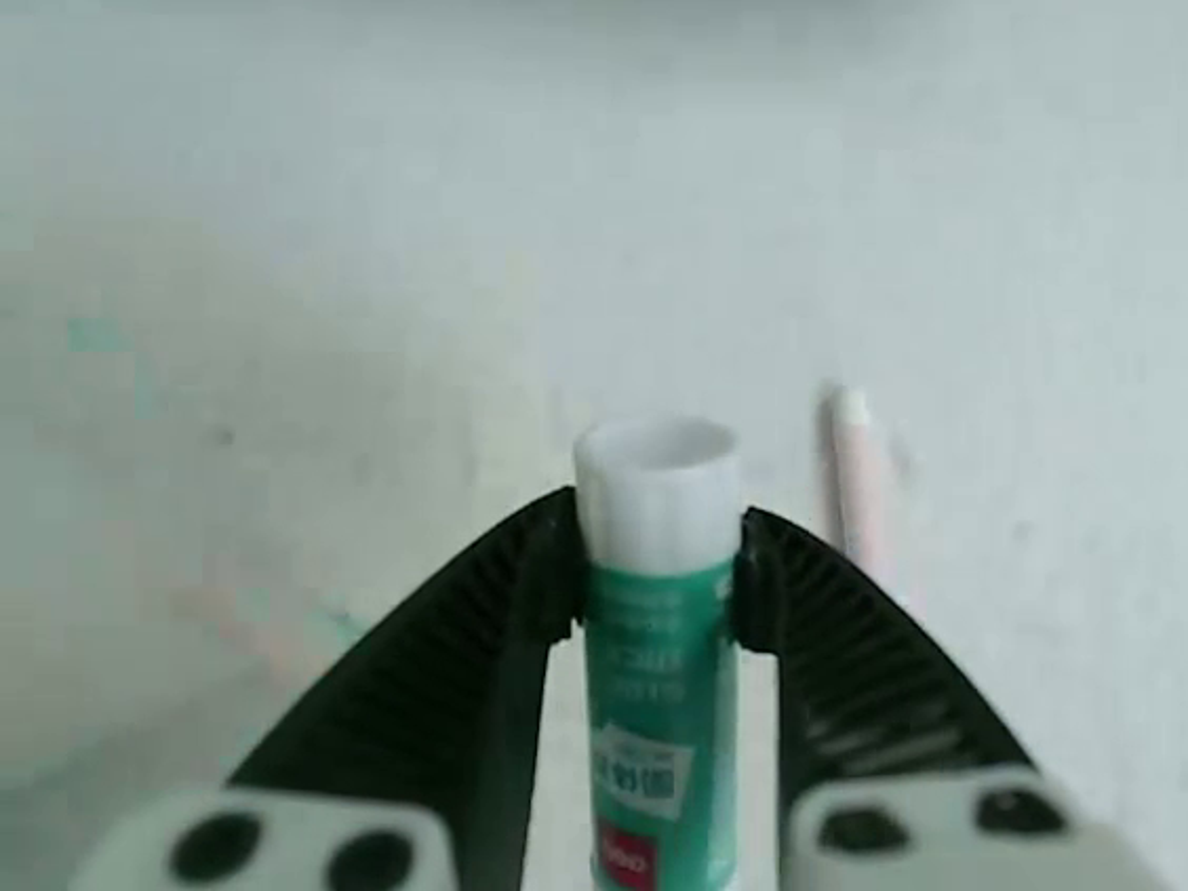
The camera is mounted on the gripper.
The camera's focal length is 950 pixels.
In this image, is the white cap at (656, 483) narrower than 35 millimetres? yes
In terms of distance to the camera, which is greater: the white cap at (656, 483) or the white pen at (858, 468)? The white pen, it's more distant.
